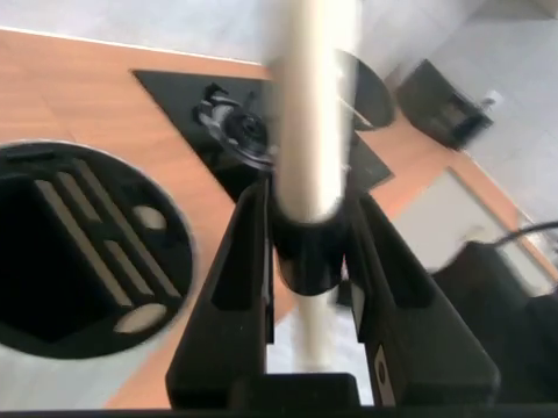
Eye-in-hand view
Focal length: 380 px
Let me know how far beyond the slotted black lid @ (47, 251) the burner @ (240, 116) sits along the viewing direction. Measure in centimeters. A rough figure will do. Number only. 58
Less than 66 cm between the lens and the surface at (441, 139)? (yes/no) No
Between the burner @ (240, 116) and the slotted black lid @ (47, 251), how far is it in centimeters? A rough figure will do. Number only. 61
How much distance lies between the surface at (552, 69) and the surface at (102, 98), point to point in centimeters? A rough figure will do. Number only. 177
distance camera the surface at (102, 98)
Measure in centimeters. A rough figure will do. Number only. 58
